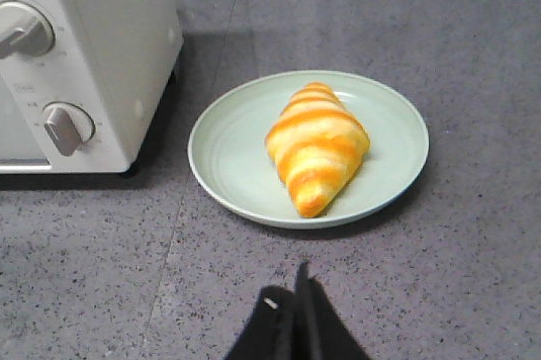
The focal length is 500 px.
A gripper closing on the bread needs an opening of about 7.5 cm.
The bread appears at a camera distance of 37.6 cm.
